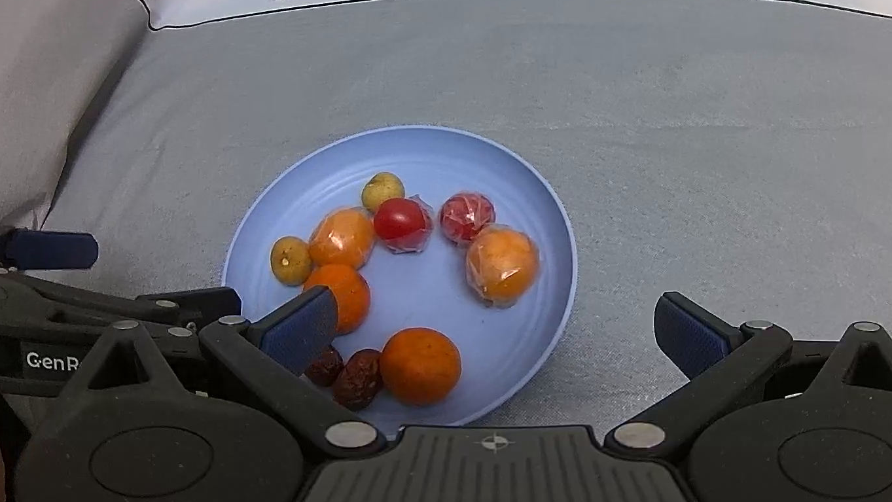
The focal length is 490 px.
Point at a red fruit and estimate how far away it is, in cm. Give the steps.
Position in the image: (466, 213)
Endpoints: (444, 233), (486, 197)
Size in pixels = sqrt((486 - 444)^2 + (233 - 197)^2) = 55 px
Real size ≈ 3.2 cm
Depth = focal length * real size / size in pixels = 490 * 3.2 / 55 = 28.5 cm
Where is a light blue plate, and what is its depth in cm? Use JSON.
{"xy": [419, 290], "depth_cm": 27.3}
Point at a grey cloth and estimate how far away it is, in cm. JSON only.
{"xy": [807, 169], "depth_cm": 31.4}
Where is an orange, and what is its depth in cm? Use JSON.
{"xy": [419, 358], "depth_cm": 21.9}
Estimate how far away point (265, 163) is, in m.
0.343
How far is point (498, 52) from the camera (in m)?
0.417
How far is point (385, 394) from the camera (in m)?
0.226
